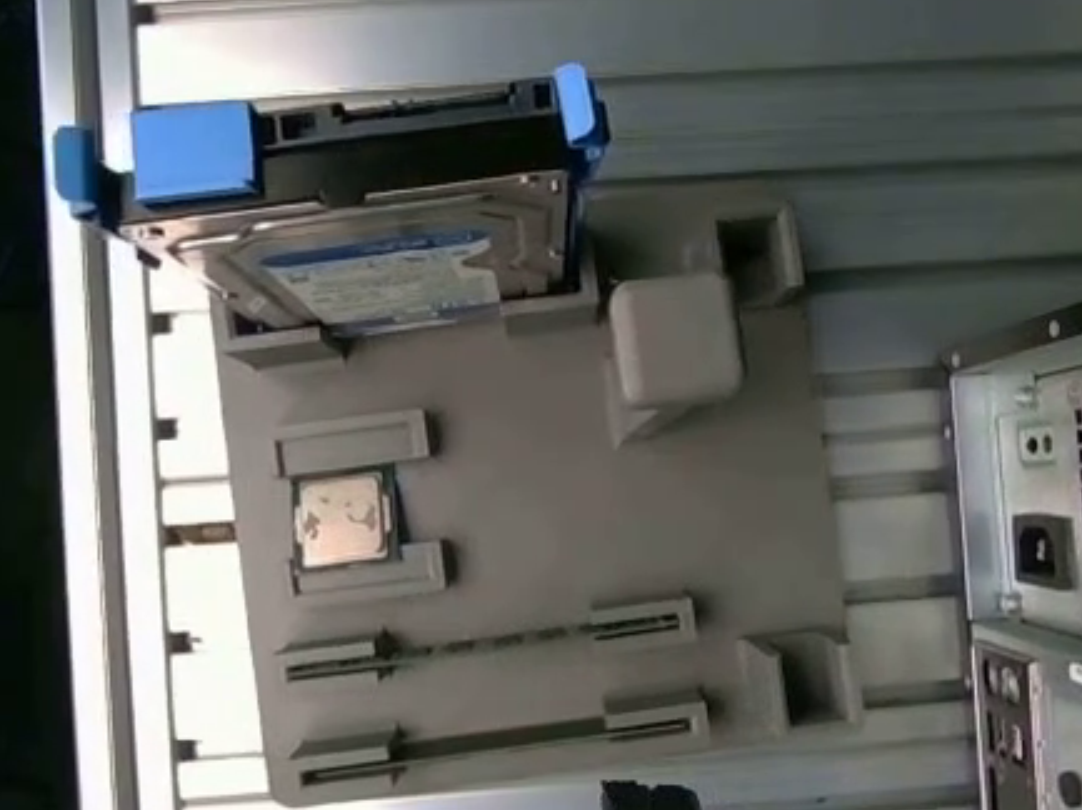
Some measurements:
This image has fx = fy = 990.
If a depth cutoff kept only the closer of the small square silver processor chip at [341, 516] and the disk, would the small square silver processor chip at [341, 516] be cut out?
Yes.
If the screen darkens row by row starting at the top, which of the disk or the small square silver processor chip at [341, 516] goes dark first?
The disk.
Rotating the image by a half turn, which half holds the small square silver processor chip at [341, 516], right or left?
Right.
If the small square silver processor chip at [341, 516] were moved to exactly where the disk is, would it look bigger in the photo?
Yes.
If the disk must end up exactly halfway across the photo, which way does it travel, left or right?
Right.
